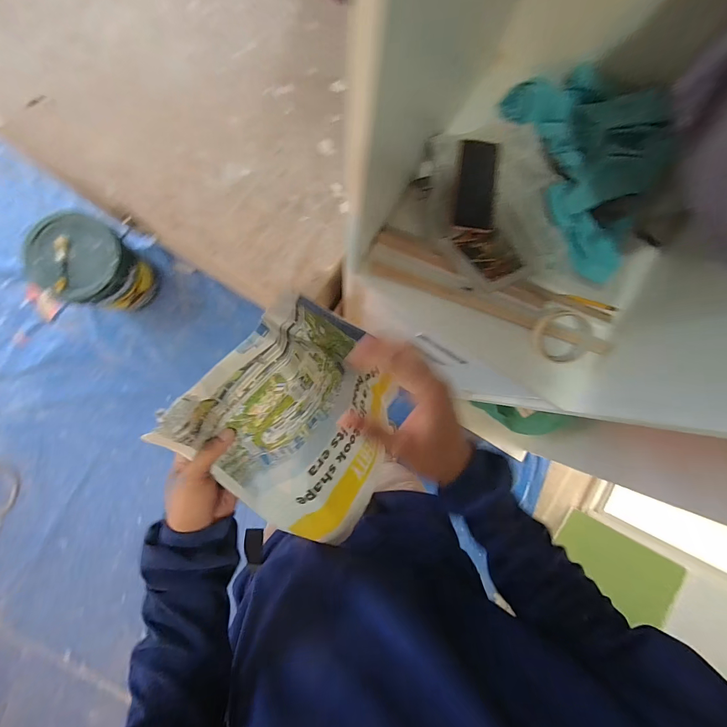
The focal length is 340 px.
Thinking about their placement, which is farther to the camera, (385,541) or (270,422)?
(385,541)

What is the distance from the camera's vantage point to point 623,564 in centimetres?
132.2

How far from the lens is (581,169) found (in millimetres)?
557

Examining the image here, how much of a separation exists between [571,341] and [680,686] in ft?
1.478

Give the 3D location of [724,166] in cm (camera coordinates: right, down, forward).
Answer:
(29.2, -16.0, 27.3)

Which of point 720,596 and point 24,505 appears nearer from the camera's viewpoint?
point 720,596

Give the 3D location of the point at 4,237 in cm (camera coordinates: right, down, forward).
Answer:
(-154.5, -54.4, 144.9)

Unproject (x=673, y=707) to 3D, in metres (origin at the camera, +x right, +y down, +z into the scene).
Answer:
(0.207, 0.230, 0.225)

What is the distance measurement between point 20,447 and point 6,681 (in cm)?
98.1

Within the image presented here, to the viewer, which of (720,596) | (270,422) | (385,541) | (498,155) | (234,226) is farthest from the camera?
(720,596)

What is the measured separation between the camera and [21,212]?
4.693 feet

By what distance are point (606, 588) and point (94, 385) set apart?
2.337m

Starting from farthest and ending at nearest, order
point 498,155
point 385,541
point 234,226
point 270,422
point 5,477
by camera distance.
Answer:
1. point 5,477
2. point 234,226
3. point 498,155
4. point 385,541
5. point 270,422

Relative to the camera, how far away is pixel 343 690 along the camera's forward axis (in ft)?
0.820

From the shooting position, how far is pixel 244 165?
74.1 centimetres

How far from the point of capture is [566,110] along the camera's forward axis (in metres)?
0.567

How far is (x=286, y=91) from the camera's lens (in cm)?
75.8

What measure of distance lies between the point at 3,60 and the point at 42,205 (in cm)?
90.1

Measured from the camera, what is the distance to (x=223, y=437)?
33.6 centimetres

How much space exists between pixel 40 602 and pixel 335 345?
191.1cm

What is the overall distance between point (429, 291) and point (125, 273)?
44.92 inches

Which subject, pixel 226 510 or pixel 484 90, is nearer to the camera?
pixel 226 510

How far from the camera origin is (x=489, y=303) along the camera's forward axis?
22.86 inches
